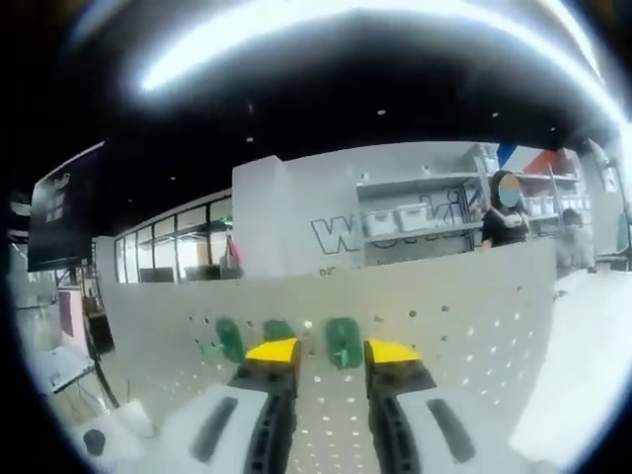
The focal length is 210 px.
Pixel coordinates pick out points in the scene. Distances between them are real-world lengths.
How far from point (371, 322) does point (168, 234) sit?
5.392 meters

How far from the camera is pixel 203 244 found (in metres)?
3.701

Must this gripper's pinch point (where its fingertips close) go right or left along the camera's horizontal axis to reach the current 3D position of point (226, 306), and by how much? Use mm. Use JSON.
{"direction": "left", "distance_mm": 99}

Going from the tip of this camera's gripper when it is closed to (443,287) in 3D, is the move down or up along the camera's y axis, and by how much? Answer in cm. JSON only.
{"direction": "up", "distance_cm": 2.2}

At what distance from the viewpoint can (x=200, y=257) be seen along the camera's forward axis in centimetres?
369.8

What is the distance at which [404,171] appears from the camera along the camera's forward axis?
2.595m

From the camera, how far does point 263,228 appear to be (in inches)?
105.65

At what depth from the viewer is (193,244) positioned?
12.324 ft

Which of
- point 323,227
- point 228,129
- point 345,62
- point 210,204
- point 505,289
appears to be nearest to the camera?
point 505,289

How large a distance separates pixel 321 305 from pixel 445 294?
0.301ft

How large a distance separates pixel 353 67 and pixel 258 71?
2.772 feet

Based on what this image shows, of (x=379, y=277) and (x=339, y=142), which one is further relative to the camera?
(x=339, y=142)

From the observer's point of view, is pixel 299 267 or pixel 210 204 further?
pixel 210 204

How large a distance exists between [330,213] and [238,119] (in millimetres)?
1658

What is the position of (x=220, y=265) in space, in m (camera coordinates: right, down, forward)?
(-1.475, 0.313, 2.586)

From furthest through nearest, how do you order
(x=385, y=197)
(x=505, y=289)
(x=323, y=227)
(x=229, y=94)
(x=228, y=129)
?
(x=323, y=227) > (x=385, y=197) > (x=228, y=129) > (x=229, y=94) > (x=505, y=289)

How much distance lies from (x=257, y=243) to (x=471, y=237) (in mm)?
2861

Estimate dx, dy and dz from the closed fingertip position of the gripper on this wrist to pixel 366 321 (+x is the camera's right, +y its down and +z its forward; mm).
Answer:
(16, 1, 13)

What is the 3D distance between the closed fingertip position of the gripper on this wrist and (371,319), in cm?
2.3

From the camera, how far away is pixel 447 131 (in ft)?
7.781

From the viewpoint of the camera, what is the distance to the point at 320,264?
8.889 ft

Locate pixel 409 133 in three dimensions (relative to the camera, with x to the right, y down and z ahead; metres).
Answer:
(1.123, -1.511, 2.479)

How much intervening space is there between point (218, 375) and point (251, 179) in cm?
298.1

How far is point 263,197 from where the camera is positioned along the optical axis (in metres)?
2.719

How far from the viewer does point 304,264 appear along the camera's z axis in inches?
107.73

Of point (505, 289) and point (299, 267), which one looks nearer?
point (505, 289)

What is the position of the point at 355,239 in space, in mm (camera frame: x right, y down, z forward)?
(338, -36, 2658)
